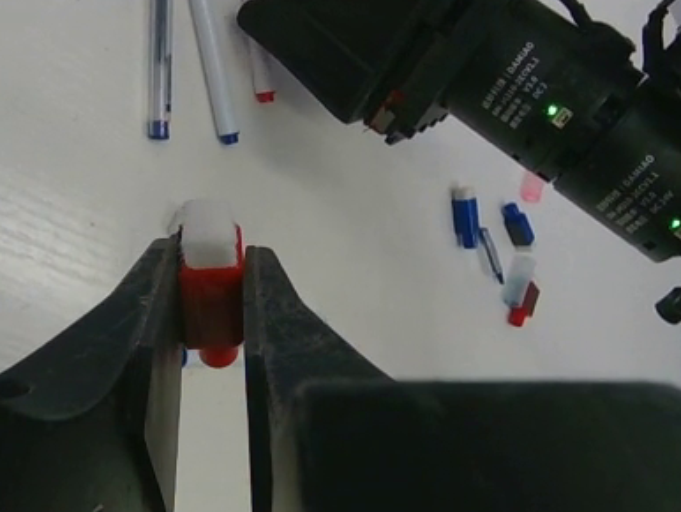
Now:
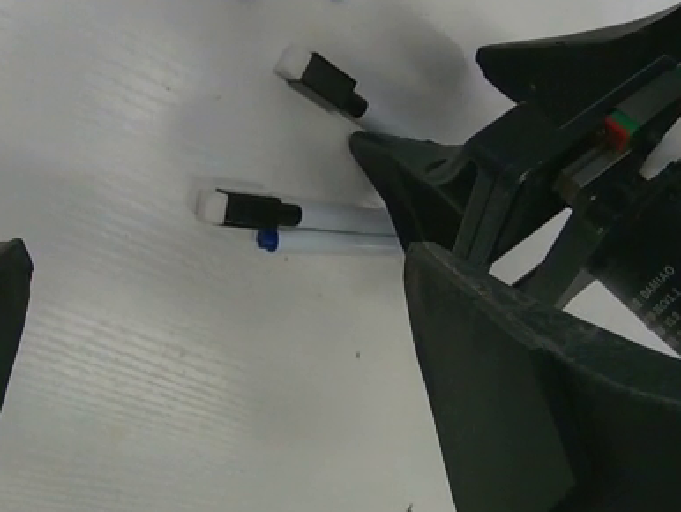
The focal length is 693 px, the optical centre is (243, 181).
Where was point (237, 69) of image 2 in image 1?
[151, 207]
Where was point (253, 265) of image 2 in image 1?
hidden
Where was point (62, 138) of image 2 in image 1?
[3, 274]
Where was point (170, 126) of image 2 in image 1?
[96, 258]
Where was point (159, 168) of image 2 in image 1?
[87, 297]
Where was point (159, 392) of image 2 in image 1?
hidden
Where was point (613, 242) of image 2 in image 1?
moved
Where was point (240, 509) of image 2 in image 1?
out of view
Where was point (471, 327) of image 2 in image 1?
on the gripper
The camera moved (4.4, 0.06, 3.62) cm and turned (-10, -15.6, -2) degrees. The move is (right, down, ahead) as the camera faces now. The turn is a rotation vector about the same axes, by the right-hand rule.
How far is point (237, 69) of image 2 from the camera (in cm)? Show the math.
Same point in image 1: (151, 207)
Lens distortion: small
Corrected for the turn = (151, 207) rotated by (10, 15.6, 2) degrees = (343, 85)
Shift in x = 343 - 237 = 106 px
Pixels from centre = 343 - 243 = 100 px
Depth = (focal length × move right - pixels from centre × move ahead) / shift = (693 × 4.4 - 100 × 3.62) / 106 = (3049.2 - 362) / 106 = 2687.2 / 106 = 25.4 cm
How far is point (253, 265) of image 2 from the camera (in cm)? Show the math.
Same point in image 1: hidden, so can't triangulate
Depth by eye ≈ 27.0 cm
